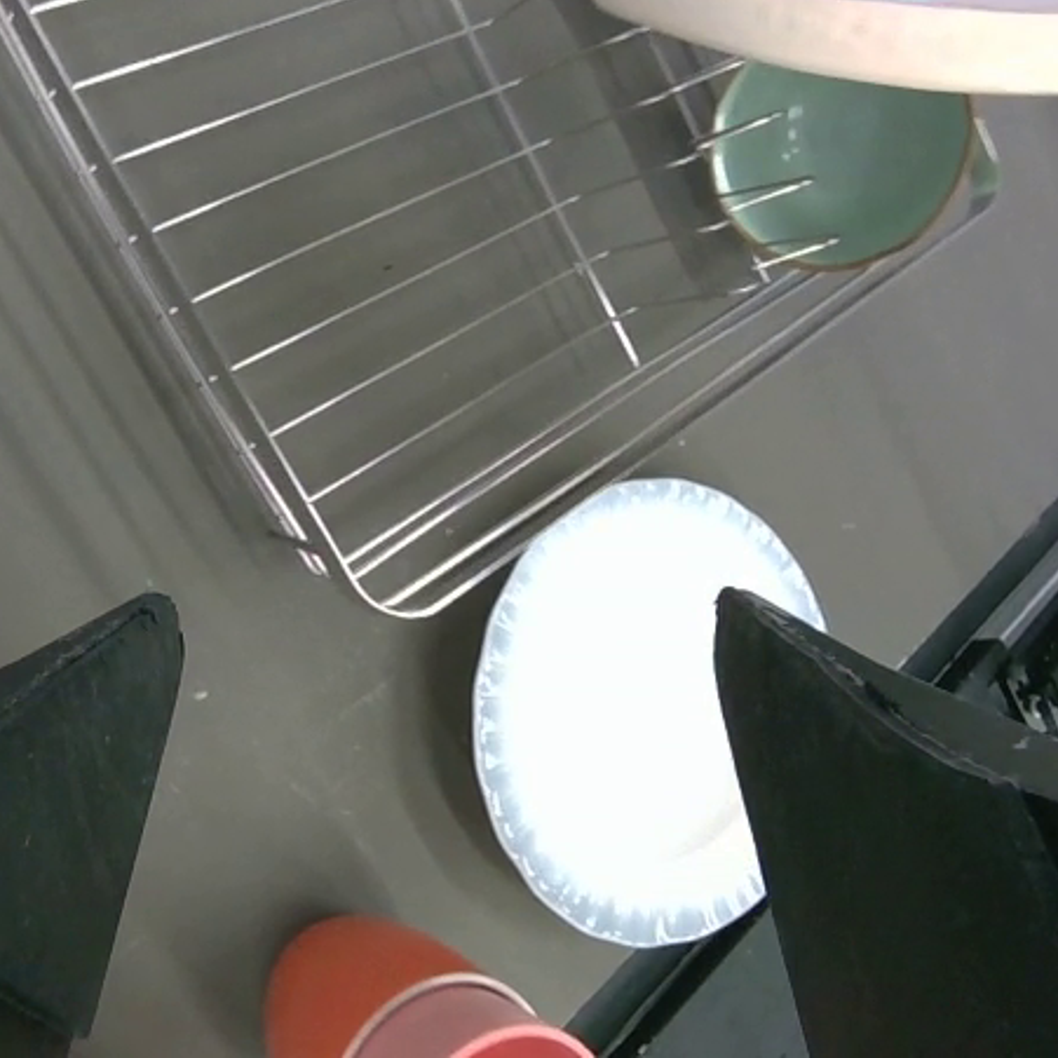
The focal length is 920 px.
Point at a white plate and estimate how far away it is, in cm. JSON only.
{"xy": [604, 758], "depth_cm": 43.6}
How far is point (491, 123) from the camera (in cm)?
45.1
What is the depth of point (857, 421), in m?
0.551
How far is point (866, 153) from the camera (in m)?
0.447
